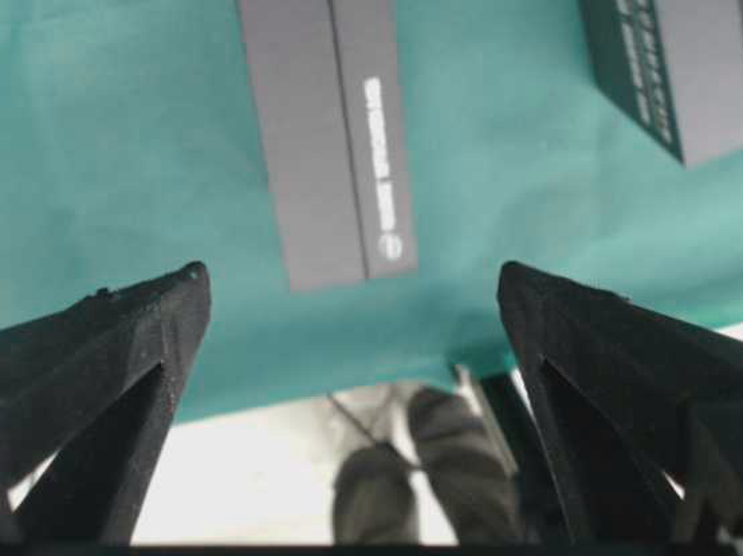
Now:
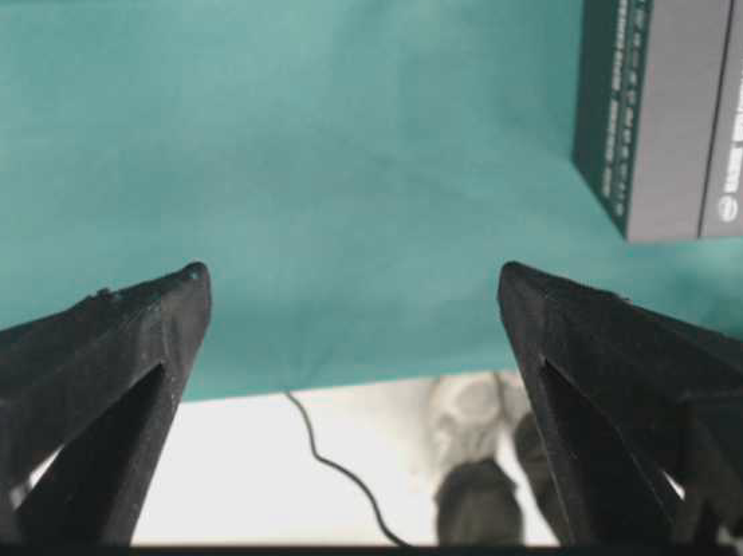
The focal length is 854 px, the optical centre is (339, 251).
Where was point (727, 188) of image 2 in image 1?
[386, 225]
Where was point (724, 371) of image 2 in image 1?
on the gripper
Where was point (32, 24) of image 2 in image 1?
out of view
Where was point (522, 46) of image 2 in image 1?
[195, 83]
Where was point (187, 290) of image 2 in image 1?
on the gripper
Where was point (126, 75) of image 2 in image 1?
out of view
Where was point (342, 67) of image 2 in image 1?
[0, 126]
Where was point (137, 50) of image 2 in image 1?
out of view
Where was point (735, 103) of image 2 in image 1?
[369, 138]
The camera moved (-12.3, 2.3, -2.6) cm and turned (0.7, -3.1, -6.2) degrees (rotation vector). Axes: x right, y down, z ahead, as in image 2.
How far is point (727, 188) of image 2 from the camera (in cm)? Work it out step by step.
Same point in image 1: (386, 225)
Lens distortion: small
Without the rotation = (386, 225) rotated by (-0.7, 3.1, 6.2) degrees = (434, 243)
Shift in x = 434 − 727 = -293 px
Pixels from centre = 434 − 339 = 95 px
Depth = (focal length × move right − pixels from centre × move ahead) / shift = (854 × (-12.3) − 95 × (-2.6)) / (-293) = (-10504.2 − (-247)) / (-293) = -10257.2 / (-293) = 35.0 cm
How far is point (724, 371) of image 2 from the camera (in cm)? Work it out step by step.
Same point in image 1: it moves with the camera, so can't triangulate
Estimated depth ≈ 9.9 cm
